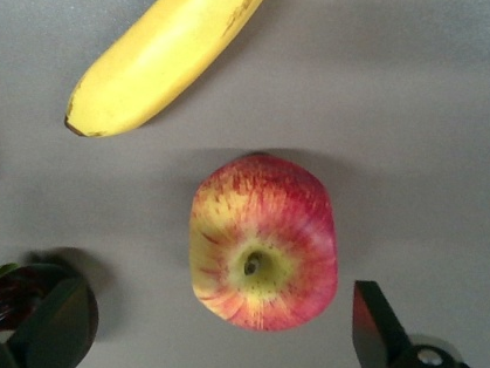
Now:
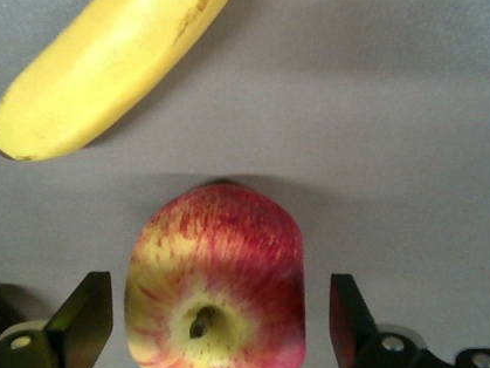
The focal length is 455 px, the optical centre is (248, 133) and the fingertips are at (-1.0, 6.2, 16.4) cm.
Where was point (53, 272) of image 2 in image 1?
[111, 236]
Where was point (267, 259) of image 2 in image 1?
[306, 209]
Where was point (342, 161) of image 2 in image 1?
[360, 134]
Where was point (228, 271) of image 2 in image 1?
[275, 219]
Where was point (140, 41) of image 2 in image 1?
[196, 34]
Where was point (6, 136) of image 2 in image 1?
[81, 115]
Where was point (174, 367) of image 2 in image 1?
[231, 300]
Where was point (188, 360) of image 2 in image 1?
[242, 294]
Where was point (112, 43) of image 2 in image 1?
[173, 36]
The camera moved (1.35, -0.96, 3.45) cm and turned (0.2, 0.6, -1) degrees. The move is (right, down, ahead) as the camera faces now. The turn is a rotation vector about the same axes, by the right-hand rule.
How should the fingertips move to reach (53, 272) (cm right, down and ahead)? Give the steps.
In image 1: (111, 236)
Lens distortion: small
With the camera's turn undone = (111, 236) rotated by (-0.2, -0.6, 1) degrees = (104, 236)
Parallax in x = 104 - 53 = 51 px
Pixels from centre = 104 - 248 = -144 px
Depth = (focal length * move right - pixels from centre * move ahead) / parallax = (455 * 1.35 - (-144) * 3.45) / 51 = (614.25 - (-496.8)) / 51 = 1111.05 / 51 = 21.8 cm
Right of the camera = (x - centre x) * depth / focal length = (53 - 248) * 21.8 / 455 = -9.3 cm
Down from the camera = (y - centre y) * depth / focal length = (272 - 133) * 21.8 / 455 = 6.7 cm
From the fingertips = (right, down, depth) - fingertips = (-9.3, 6.7, 21.8) - (-1.0, 6.2, 16.4) = (-8.3, 0.5, 5.4) cm
Between the fingers? no
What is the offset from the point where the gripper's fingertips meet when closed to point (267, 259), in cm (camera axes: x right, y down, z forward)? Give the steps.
In image 1: (306, 209)
Lens distortion: small
With the camera's turn undone = (306, 209) rotated by (-0.2, -0.6, 1) degrees = (300, 211)
Parallax in y = 211 - 259 = -48 px
Pixels from centre = 211 - 133 = 78 px
Depth = (focal length * move down - pixels from centre * move ahead) / parallax = (455 * (-0.96) - 78 * 3.45) / (-48) = (-436.8 - 269.1) / (-48) = -705.9 / (-48) = 14.7 cm
Right of the camera = (x - centre x) * depth / focal length = (267 - 248) * 14.7 / 455 = 0.6 cm
Down from the camera = (y - centre y) * depth / focal length = (259 - 133) * 14.7 / 455 = 4.1 cm
From the fingertips = (right, down, depth) - fingertips = (0.6, 4.1, 14.7) - (-1.0, 6.2, 16.4) = (1.6, -2.1, -1.7) cm
Between the fingers? no
